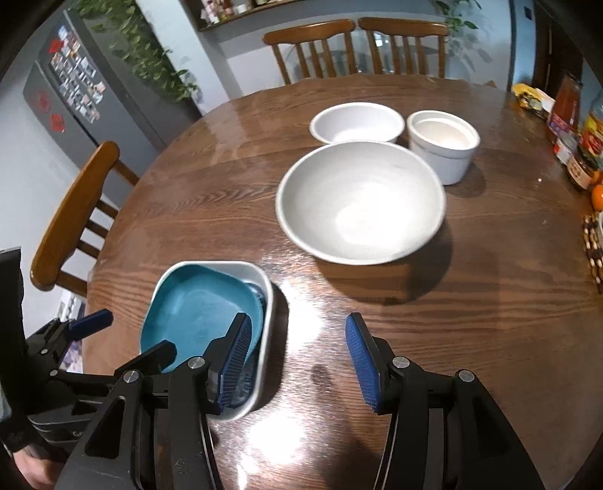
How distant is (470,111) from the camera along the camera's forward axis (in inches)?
11.23

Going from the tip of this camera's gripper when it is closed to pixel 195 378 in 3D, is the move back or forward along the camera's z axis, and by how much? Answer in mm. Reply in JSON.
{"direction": "back", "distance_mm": 63}

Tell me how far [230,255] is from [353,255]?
0.450 ft

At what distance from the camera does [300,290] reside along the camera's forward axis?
0.697ft

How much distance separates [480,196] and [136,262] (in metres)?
0.488

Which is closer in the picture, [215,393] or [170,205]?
[215,393]

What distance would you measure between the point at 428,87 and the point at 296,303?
52.5cm

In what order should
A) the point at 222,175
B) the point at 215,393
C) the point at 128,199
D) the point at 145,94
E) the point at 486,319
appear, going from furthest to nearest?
the point at 145,94
the point at 128,199
the point at 222,175
the point at 486,319
the point at 215,393

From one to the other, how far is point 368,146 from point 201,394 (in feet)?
0.779

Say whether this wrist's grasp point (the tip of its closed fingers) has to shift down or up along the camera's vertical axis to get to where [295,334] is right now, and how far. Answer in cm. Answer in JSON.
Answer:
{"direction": "down", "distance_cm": 3.1}

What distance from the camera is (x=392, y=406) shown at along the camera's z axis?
64 millimetres

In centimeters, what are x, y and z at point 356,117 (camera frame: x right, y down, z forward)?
(8.1, -19.8, 27.7)

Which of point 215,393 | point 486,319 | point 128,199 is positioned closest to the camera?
point 215,393

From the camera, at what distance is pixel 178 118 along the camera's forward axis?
105.0 cm

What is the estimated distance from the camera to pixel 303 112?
37.7cm

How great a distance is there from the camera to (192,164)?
390 millimetres

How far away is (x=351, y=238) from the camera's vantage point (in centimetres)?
21.8

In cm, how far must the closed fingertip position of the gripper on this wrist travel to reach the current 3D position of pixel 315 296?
7.8

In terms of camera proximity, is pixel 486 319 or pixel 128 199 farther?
pixel 128 199

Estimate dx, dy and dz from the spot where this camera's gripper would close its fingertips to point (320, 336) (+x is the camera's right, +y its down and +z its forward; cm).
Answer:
(1.7, 3.0, 5.8)

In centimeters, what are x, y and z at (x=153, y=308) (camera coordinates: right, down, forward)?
(-15.7, 5.5, 21.0)

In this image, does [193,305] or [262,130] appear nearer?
[193,305]

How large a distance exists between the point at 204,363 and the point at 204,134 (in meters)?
0.532

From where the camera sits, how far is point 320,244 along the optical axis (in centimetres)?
20.1

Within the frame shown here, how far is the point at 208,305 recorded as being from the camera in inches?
8.44

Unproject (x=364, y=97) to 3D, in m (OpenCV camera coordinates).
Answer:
(0.127, -0.313, 0.363)
